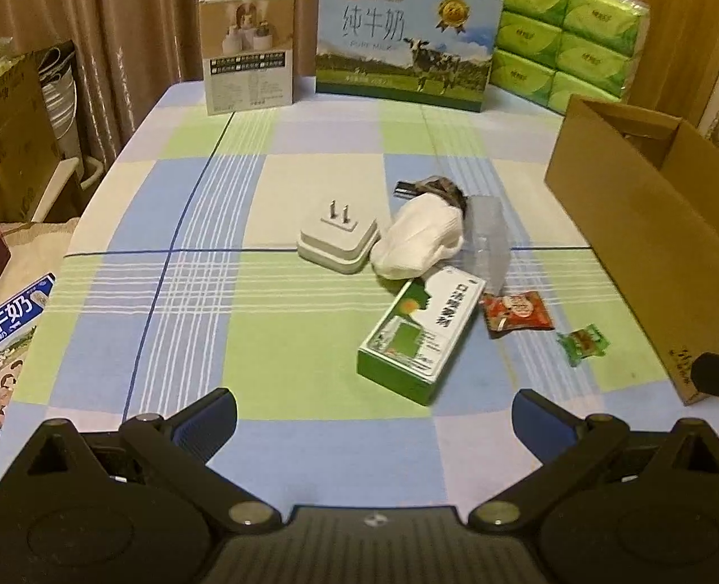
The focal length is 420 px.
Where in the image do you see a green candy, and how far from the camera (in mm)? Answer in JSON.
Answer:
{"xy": [585, 344], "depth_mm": 313}

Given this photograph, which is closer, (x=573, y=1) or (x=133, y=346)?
(x=133, y=346)

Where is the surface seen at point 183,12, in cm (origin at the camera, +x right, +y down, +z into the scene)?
(-61.7, -96.4, 113.1)

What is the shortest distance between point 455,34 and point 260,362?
53.2 centimetres

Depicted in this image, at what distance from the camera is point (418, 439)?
0.269 metres

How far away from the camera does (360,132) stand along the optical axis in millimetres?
546

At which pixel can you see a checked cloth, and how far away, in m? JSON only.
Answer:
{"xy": [206, 293], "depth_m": 0.345}

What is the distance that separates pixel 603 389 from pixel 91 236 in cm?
51.2

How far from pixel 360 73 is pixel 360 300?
16.76 inches

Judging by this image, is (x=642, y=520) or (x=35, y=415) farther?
(x=35, y=415)

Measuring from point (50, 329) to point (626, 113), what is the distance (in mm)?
668

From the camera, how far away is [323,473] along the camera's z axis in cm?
24.9

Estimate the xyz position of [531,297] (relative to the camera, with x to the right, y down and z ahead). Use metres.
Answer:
(0.151, 0.005, 0.351)

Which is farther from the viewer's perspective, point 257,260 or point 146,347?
point 257,260

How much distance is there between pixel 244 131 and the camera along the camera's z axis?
0.534 metres

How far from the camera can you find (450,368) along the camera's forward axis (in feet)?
1.014

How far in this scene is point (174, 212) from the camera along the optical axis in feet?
1.355

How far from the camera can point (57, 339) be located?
297mm

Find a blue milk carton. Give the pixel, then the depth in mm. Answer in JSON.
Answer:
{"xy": [407, 39], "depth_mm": 546}

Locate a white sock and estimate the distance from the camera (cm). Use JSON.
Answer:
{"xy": [419, 245], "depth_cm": 32.6}

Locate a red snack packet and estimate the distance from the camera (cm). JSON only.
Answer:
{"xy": [517, 313], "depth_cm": 32.8}

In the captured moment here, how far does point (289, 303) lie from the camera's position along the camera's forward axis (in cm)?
34.4

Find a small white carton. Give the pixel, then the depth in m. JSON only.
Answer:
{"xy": [247, 47], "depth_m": 0.503}
